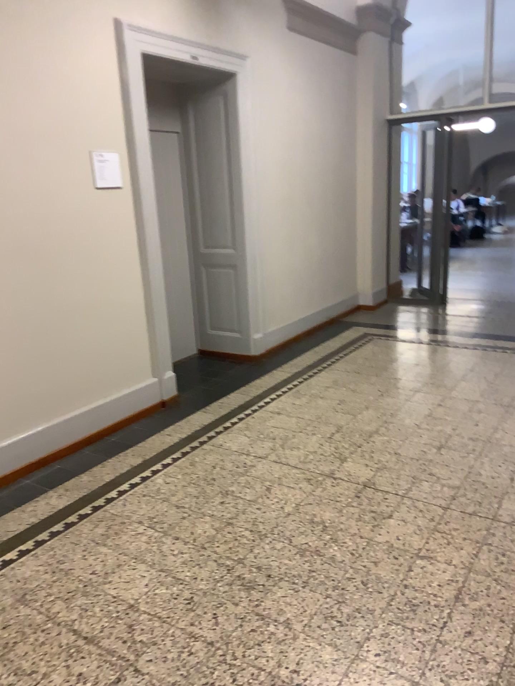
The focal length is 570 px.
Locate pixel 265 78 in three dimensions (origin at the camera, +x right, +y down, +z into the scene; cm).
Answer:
(8, -223, 492)

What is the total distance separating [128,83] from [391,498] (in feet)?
9.51

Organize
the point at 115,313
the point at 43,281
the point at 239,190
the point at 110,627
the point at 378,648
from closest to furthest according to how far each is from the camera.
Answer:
the point at 378,648
the point at 110,627
the point at 43,281
the point at 115,313
the point at 239,190

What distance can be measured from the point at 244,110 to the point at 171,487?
10.4ft

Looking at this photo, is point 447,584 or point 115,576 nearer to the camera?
point 447,584

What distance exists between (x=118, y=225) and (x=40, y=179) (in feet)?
2.03

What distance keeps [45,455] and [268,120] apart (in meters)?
3.35

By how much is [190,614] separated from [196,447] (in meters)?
1.36

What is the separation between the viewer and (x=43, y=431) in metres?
3.28

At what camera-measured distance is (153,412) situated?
394 cm

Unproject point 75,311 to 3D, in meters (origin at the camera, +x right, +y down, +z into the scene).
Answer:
(-1.08, -0.15, 3.41)

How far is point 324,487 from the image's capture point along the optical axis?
2836 millimetres

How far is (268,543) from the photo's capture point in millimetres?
2420

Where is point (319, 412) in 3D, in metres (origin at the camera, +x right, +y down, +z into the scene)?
(0.42, 0.51, 3.77)

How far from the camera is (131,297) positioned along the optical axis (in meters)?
3.82

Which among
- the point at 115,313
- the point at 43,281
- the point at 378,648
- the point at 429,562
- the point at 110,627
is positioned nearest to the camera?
the point at 378,648

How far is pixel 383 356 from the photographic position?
4836mm

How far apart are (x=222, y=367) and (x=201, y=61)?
2.37 m

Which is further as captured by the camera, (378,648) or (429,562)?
(429,562)

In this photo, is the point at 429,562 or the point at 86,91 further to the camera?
the point at 86,91

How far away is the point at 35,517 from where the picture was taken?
270 centimetres

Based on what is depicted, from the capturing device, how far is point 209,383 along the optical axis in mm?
4453

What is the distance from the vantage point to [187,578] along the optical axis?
2.22 metres
